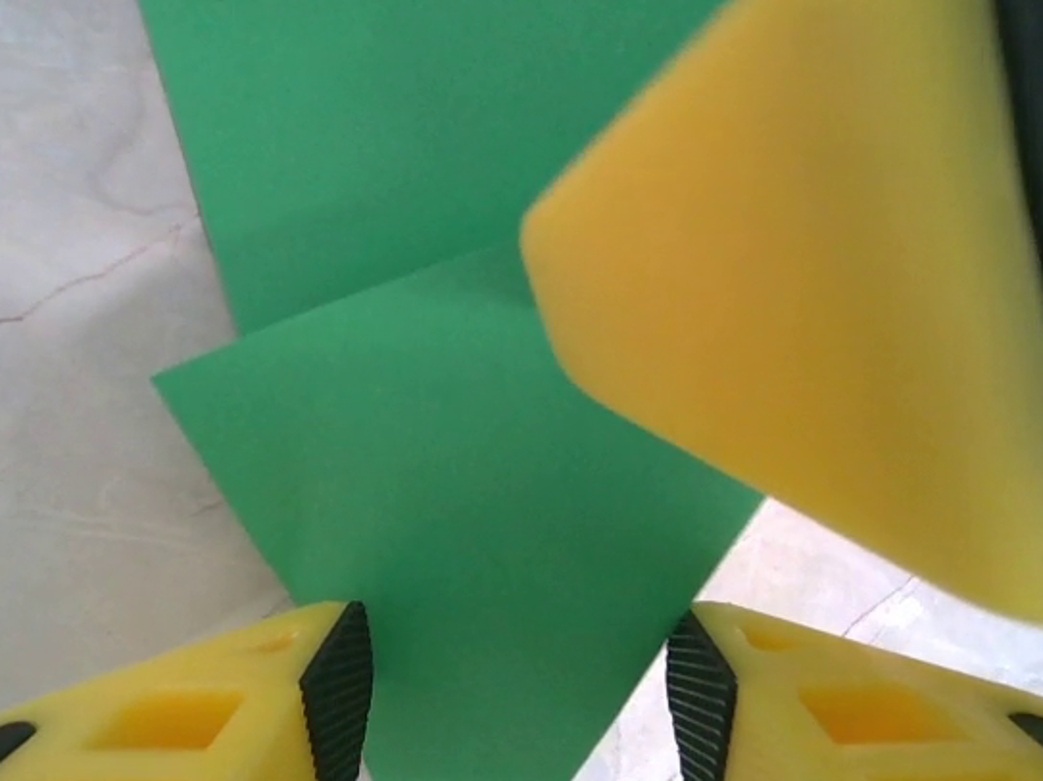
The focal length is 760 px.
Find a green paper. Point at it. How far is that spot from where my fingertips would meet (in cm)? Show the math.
Where the fingertips would meet: at (518, 640), depth ≈ 9.3 cm
Green paper: at (396, 438), depth ≈ 10.0 cm
Ahead = object depth − fingertip depth = 10.0 − 9.3 = 0.7 cm
Right of the fingertips ≈ -1.6 cm
Down from the fingertips ≈ -2.4 cm
Straight-line distance = √(ahead² + right² + down²) = √(0.7² + (-1.6)² + (-2.4)²) = 3.0 cm
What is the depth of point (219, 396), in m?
0.097
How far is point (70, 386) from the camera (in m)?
0.091
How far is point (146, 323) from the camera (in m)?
0.095
